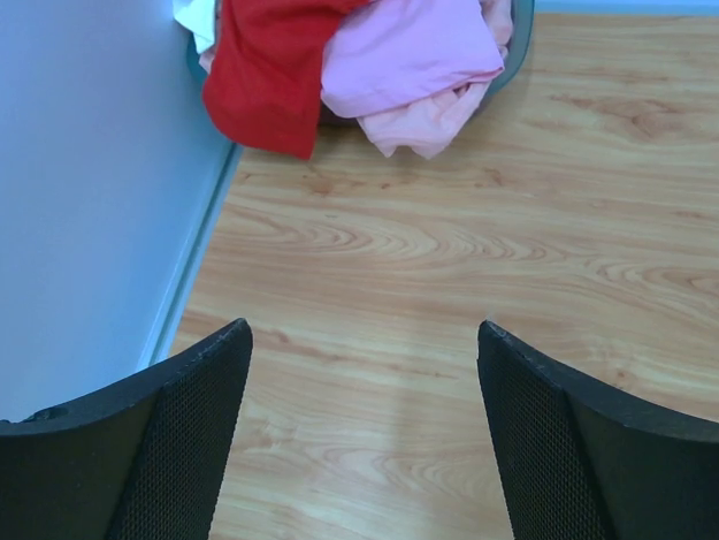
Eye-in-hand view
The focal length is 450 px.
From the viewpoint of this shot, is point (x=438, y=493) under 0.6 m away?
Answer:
Yes
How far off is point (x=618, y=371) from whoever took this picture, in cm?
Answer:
37.2 cm
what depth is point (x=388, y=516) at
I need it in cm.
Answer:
36.0 cm
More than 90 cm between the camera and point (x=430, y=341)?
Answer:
No
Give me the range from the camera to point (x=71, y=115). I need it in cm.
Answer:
37.5 cm
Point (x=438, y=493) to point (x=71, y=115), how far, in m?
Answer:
0.435 m
